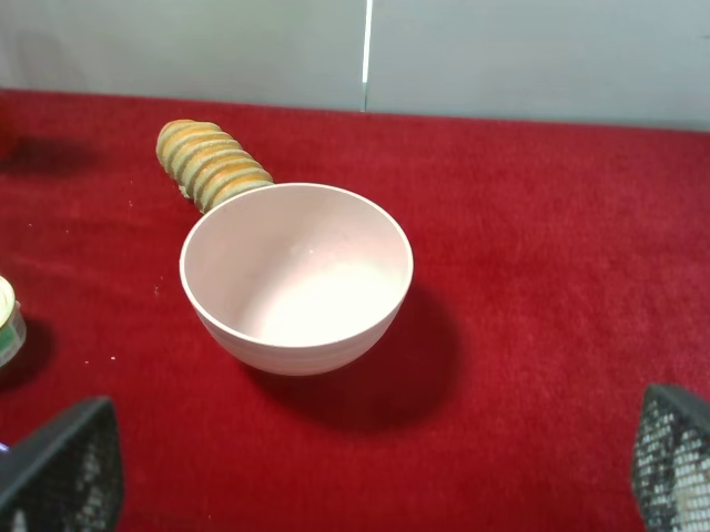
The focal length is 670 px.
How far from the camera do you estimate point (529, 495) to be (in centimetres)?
39.9

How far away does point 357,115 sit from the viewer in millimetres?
664

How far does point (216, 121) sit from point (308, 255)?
218 millimetres

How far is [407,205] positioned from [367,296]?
0.128 meters

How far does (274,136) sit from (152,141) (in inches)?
4.32

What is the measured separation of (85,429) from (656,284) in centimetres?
50.8

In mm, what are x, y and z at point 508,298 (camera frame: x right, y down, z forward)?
(113, 23, 507)

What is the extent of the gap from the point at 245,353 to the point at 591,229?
1.055 ft

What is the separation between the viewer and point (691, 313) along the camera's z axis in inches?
20.01

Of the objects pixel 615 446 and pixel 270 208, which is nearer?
pixel 615 446

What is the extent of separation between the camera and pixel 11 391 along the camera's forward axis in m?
0.429

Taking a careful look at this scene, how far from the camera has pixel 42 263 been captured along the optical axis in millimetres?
505

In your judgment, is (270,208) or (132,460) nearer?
(132,460)

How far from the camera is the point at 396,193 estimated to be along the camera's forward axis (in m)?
0.585

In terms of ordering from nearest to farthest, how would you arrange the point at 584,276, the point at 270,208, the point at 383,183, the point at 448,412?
1. the point at 448,412
2. the point at 270,208
3. the point at 584,276
4. the point at 383,183

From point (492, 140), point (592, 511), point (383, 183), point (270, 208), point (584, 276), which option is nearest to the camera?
point (592, 511)

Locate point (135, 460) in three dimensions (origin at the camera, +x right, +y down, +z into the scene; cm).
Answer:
(-13.1, 11.4, 40.2)

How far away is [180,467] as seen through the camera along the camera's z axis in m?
0.400

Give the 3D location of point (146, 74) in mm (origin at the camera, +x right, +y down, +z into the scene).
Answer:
(-207, -190, 670)

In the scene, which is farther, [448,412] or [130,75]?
[130,75]

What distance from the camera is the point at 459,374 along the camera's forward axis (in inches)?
17.95

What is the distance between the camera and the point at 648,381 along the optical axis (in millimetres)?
462

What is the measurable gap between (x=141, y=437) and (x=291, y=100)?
0.394 meters
